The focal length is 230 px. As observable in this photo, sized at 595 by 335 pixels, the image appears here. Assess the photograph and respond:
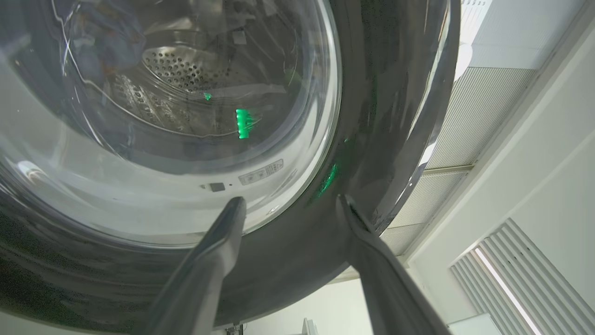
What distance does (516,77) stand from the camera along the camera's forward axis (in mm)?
930

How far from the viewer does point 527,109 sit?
97.9 cm

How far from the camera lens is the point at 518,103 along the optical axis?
1002 millimetres

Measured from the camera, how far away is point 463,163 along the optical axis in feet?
3.864

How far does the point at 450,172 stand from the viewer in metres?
1.189

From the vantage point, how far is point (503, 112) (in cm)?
102.5

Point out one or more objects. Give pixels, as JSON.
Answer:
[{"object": "ring", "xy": [372, 116]}]
